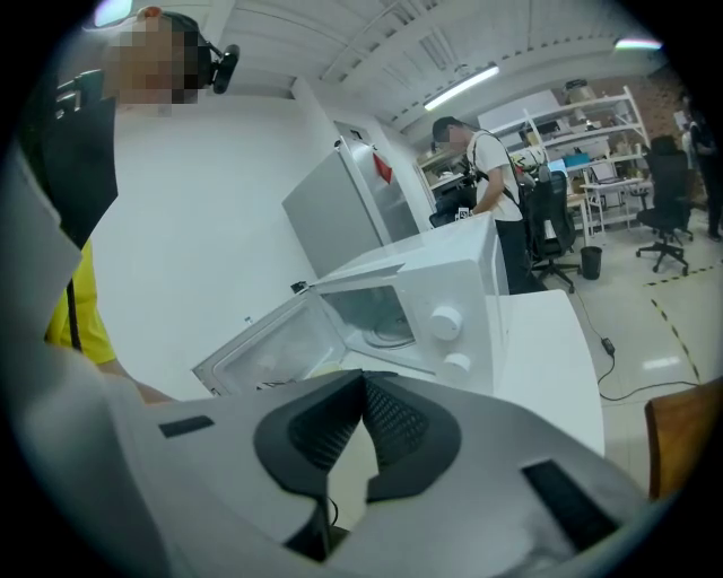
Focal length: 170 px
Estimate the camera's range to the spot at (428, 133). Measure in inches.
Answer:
99.6 in
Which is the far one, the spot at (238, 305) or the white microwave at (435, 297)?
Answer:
the spot at (238, 305)
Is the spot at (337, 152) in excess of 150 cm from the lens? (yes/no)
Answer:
no
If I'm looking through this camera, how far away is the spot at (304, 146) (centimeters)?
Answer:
120.9 cm
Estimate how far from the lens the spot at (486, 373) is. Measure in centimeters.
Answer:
18.4 cm
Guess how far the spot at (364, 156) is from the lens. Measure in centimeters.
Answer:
69.1 cm
